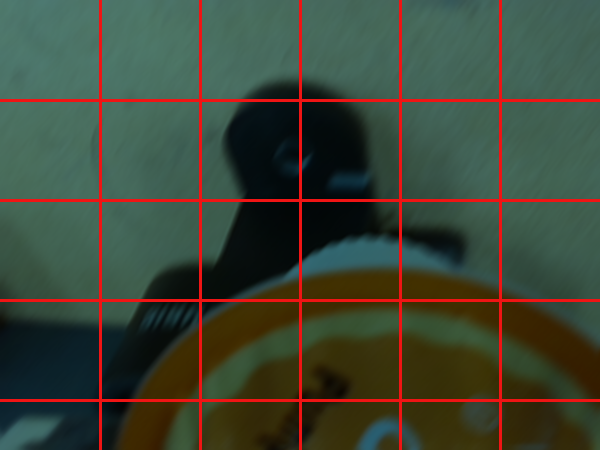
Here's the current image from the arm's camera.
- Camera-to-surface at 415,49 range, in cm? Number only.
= 41.6
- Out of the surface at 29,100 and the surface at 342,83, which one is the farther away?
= surface at 29,100
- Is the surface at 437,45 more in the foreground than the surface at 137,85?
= yes
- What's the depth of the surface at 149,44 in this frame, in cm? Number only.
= 45.8
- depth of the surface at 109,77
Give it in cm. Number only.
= 49.2
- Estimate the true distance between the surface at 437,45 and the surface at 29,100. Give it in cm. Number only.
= 36.9
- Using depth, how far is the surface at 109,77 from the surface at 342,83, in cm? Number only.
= 20.1
